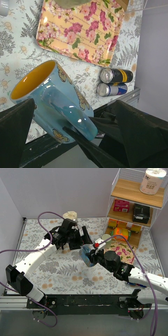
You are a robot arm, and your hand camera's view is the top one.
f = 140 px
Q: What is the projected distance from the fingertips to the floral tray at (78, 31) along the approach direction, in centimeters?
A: About 29.8 centimeters
